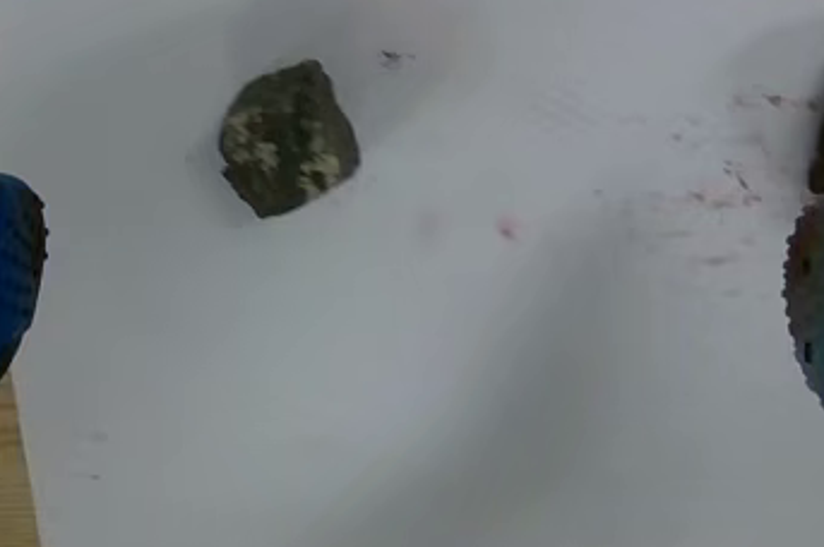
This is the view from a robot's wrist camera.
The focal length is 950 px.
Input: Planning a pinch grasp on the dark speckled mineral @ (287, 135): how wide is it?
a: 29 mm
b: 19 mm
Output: b
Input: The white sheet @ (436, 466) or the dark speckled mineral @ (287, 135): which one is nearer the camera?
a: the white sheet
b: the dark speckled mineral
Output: b
